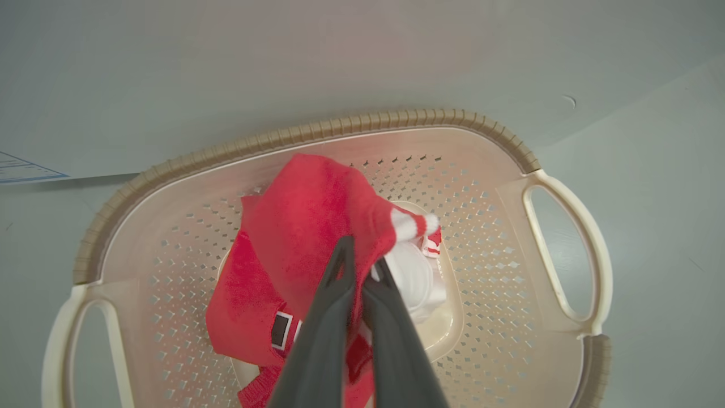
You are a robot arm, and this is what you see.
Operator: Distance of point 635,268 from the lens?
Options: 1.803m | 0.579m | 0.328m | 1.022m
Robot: 0.328m
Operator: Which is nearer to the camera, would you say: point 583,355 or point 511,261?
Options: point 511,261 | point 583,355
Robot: point 583,355
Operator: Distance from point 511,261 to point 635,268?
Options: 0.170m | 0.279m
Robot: 0.279m
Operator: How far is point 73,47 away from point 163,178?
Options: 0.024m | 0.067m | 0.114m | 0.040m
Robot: 0.067m
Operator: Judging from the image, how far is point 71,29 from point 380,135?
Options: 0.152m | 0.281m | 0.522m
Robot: 0.152m
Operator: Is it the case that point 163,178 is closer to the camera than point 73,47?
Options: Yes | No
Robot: No
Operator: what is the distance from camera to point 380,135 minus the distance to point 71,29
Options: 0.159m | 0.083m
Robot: 0.083m
